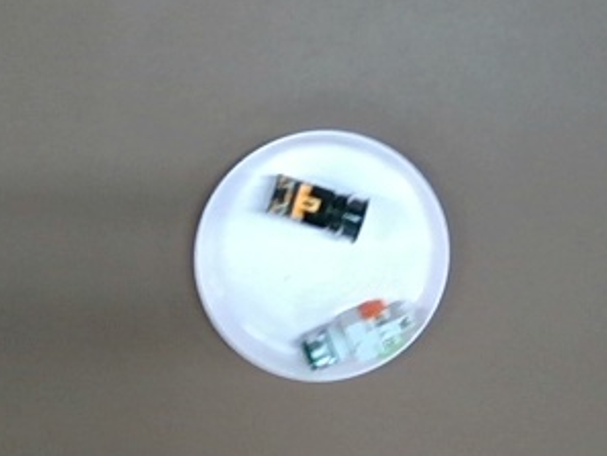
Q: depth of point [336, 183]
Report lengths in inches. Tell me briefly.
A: It's 22.8 inches away.
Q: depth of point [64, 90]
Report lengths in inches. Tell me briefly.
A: It's 22.1 inches away.
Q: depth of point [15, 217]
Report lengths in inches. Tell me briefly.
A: It's 22.5 inches away.
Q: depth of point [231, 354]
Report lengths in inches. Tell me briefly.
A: It's 23.6 inches away.
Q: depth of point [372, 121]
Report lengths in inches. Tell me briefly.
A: It's 22.8 inches away.
